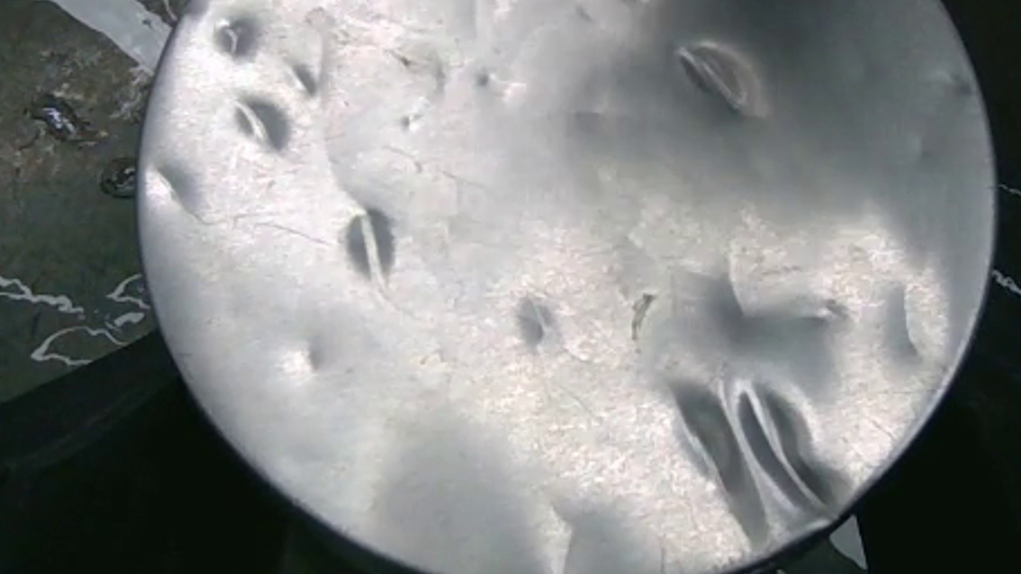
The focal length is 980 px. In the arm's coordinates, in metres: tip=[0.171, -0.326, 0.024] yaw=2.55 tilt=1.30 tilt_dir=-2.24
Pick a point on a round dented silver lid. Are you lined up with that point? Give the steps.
Round dented silver lid: pixel (567, 167)
Where the gripper would land if lowered straight down: (565, 298)
Error right in the picture ≈ -0.015 m
Error up in the picture ≈ -0.006 m, ignoring height (the point only appears above the landing spot because of the viewpoint)
Picture right, in the arm's axes = (cos(yaw), sin(yaw)) = (cos(2.55), sin(2.55)) = (-0.830, 0.558)
Picture up, in the arm's axes = (-sin(yaw), cos(yaw)) = (-0.558, -0.830)
Move = error right · picture right + error up · picture up = -0.015 · (-0.830, 0.558) + (-0.006) · (-0.558, -0.830) = (0.016, -0.003) m
Target = tip + move = (0.171, -0.326) + (0.016, -0.003) = (0.187, -0.329) m
Distance to move = √(0.016² + (-0.003)²) = 0.016 m
Lined up (within 0.02 m)? 0.016 < 0.02, so yes
